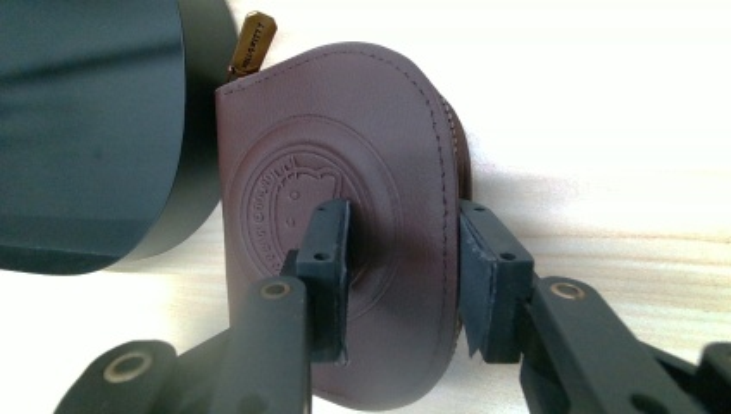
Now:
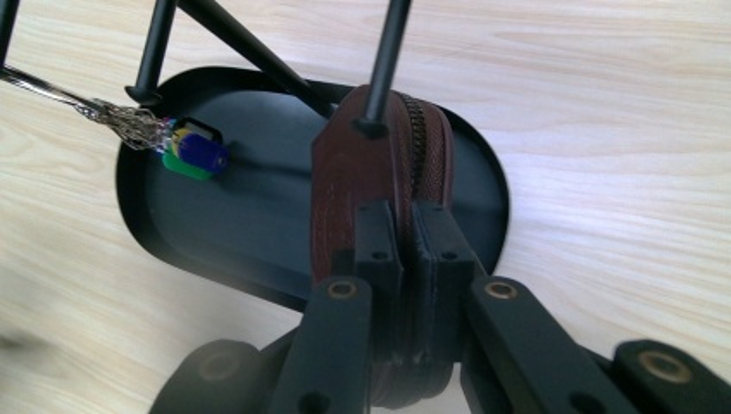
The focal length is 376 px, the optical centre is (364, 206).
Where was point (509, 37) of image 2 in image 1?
out of view
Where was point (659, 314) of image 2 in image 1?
[497, 118]
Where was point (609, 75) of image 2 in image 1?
out of view
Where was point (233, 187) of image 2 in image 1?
out of view
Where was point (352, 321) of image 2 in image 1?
on the gripper
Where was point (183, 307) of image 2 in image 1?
out of view
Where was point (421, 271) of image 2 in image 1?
on the gripper
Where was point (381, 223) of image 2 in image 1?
on the gripper
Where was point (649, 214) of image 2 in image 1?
out of view
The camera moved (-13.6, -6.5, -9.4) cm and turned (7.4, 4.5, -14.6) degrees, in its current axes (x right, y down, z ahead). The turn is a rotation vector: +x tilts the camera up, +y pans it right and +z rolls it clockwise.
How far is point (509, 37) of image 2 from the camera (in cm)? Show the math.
Match in image 1: out of view, so can't triangulate
Estimated depth: about 25.5 cm
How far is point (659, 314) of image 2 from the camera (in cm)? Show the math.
Match in image 1: (497, 118)
Lens distortion: small
Without the rotation = (497, 118) rotated by (-7.4, -4.5, 14.6) degrees = (474, 200)
Parallax in x = 474 - 659 = -185 px
Pixels from centre = 474 - 364 = 110 px
Depth = (focal length * move right - pixels from centre * move ahead) / parallax = (376 * (-13.6) - 110 * (-9.4)) / (-185) = (-5113.6 - (-1034)) / (-185) = -4079.6 / (-185) = 22.1 cm
